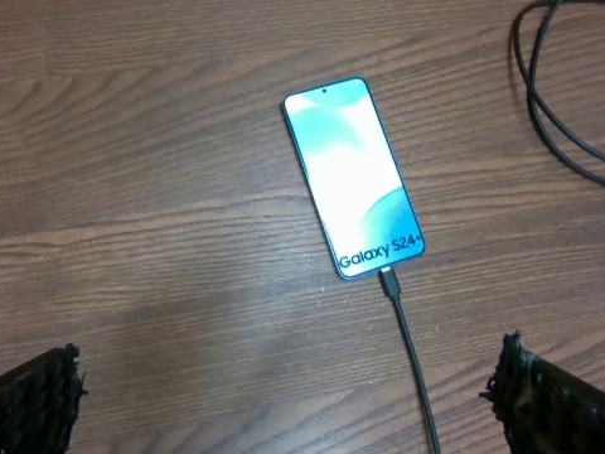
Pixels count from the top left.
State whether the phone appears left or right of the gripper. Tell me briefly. To bring the tool in line with the phone, nudge it right.
